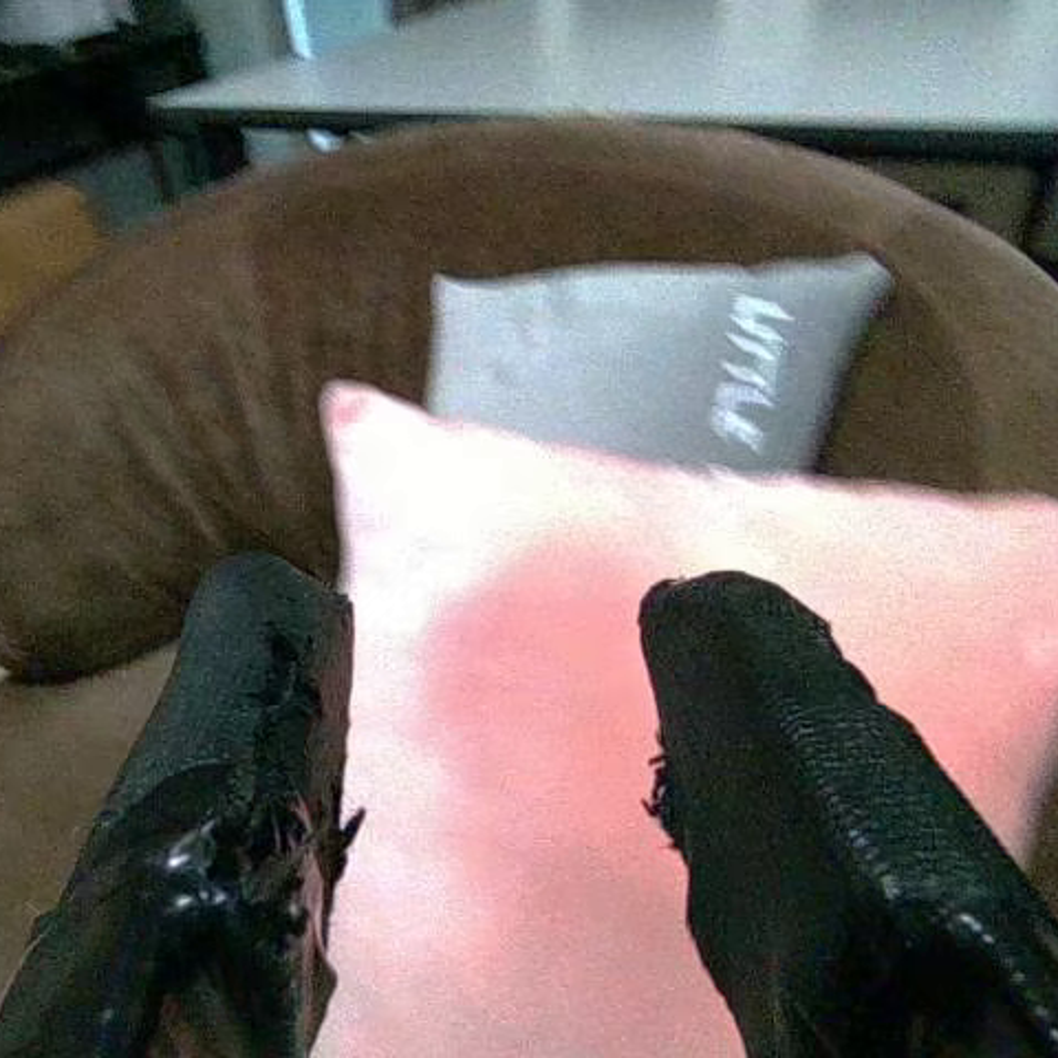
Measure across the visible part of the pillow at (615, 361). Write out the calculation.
True span: about 24.3 cm
Edges: (433, 361), (847, 361)
Apparent span = 847 - 433 = 414 px
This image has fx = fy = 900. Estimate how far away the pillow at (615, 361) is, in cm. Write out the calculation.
Depth = focal length * true span / apparent span = 900 * 24.3 / 414 = 52.8 cm
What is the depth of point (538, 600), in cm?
31.0
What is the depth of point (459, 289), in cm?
60.0
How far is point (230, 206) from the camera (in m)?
0.75
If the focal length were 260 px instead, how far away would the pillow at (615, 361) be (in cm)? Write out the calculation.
Depth = focal length * true span / apparent span = 260 * 24.3 / 414 = 15.3 cm
